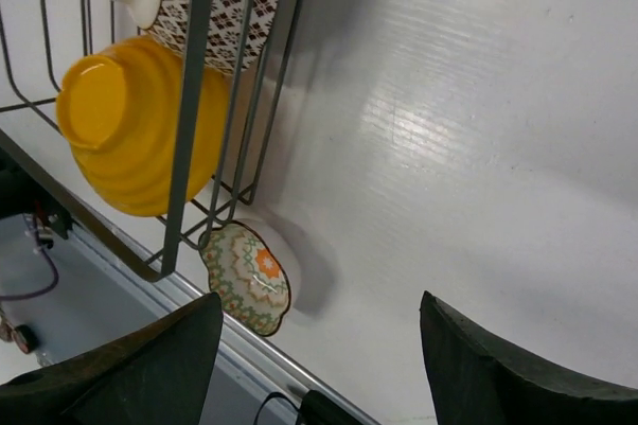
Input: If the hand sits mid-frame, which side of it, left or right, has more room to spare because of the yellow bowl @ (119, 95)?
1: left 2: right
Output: 2
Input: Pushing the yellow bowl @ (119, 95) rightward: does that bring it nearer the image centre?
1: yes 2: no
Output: 1
